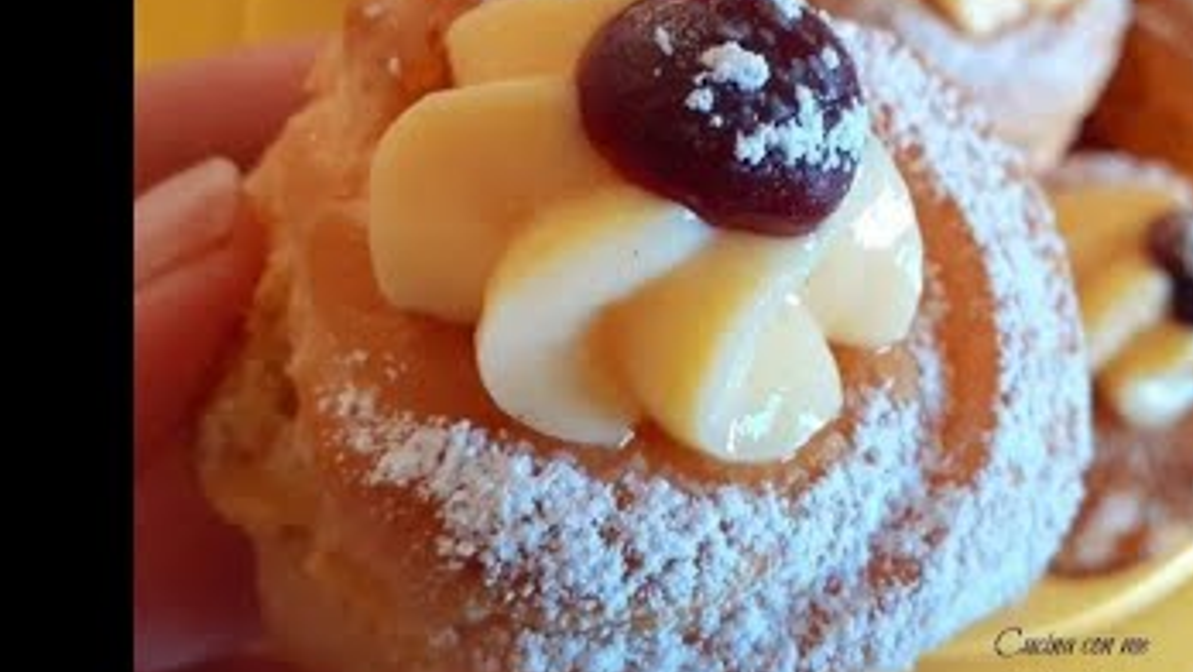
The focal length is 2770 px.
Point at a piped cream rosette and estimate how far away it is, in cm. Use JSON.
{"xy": [618, 258], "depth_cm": 21.6}
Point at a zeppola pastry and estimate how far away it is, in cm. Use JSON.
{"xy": [639, 365], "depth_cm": 22.1}
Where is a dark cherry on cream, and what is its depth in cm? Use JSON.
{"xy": [728, 104], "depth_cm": 20.8}
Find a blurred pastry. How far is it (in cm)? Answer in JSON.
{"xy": [1184, 365], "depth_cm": 35.1}
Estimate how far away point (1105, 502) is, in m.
0.355
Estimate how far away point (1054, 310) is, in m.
0.254
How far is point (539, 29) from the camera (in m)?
0.231
